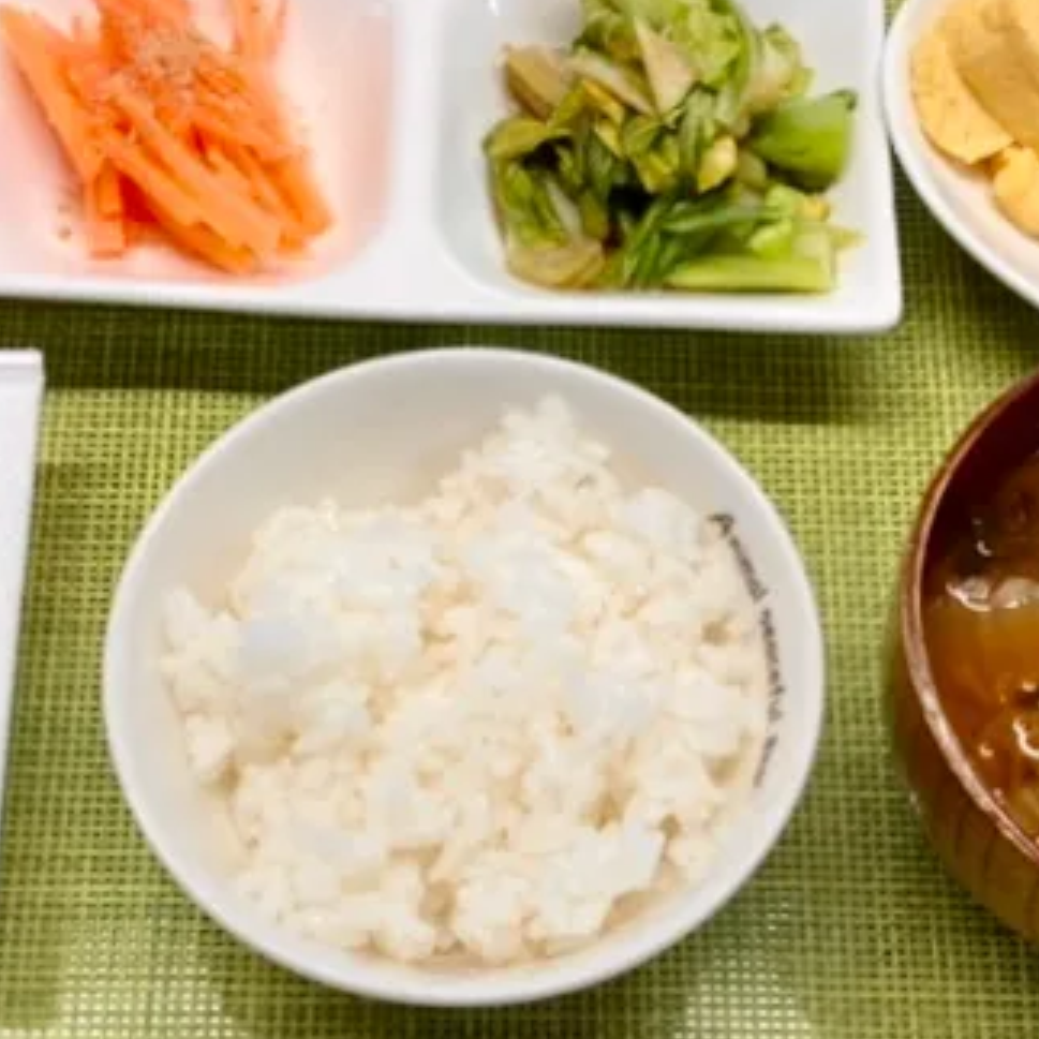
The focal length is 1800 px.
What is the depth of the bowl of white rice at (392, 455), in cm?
28.8
